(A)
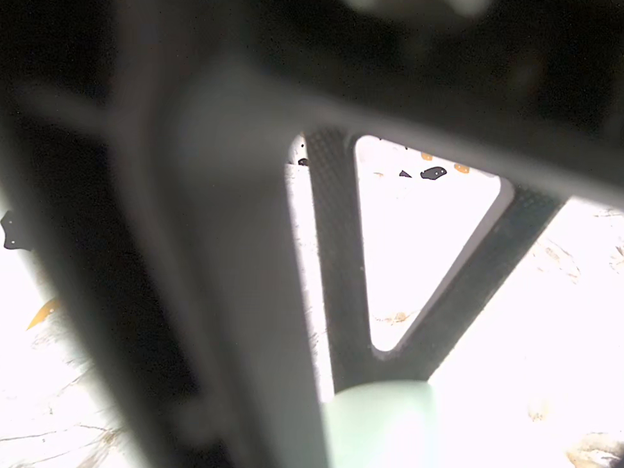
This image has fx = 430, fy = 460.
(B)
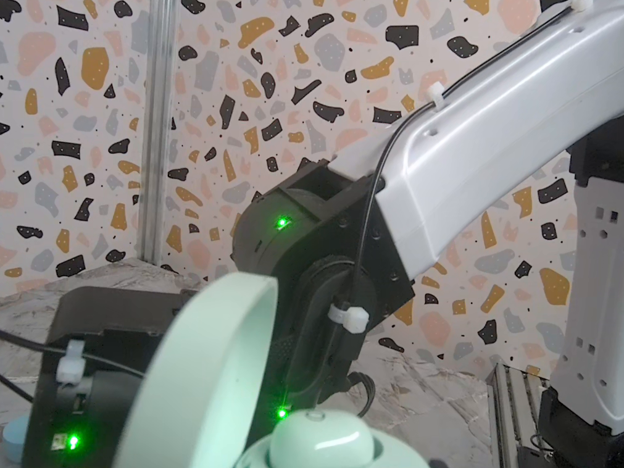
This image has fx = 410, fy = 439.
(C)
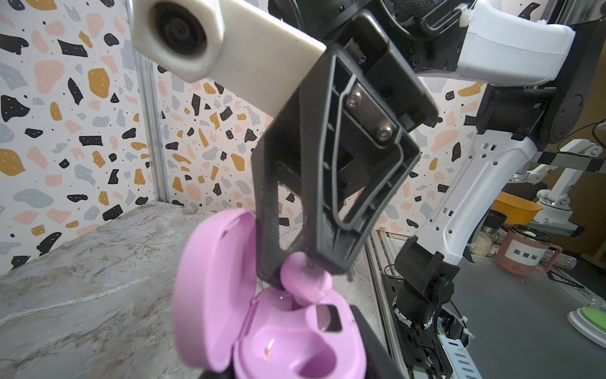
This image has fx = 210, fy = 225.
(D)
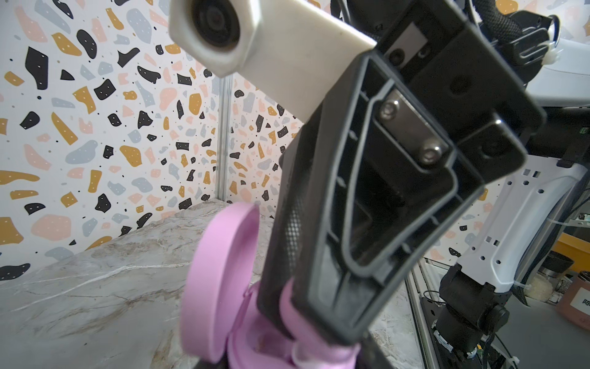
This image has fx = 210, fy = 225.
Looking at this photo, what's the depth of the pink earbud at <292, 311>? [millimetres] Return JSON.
{"answer_mm": 46}
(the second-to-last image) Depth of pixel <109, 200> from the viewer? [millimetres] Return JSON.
{"answer_mm": 598}
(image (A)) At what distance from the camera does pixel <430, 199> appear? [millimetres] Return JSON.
{"answer_mm": 577}
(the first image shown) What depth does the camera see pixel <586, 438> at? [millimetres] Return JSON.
{"answer_mm": 270}
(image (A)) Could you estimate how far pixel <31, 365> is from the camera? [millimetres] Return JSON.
{"answer_mm": 475}
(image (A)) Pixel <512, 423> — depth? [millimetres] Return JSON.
{"answer_mm": 295}
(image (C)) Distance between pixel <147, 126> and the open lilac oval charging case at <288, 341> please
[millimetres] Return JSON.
{"answer_mm": 819}
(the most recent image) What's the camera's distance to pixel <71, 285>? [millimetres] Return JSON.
{"answer_mm": 377}
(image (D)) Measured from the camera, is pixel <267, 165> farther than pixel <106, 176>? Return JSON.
{"answer": true}
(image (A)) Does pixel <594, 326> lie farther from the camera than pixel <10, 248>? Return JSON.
{"answer": false}
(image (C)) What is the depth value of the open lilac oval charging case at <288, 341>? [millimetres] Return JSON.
{"answer_mm": 68}
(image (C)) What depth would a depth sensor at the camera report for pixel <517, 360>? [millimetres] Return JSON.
{"answer_mm": 367}
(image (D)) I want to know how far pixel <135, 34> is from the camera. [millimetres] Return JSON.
{"answer_mm": 471}
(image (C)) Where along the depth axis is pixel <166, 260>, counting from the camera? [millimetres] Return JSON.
{"answer_mm": 479}
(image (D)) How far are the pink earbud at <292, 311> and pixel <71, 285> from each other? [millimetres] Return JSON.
{"answer_mm": 539}
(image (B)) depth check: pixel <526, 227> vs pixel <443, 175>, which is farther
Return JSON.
{"answer": "pixel <526, 227>"}
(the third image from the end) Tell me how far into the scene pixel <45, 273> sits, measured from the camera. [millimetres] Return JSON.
{"answer_mm": 713}
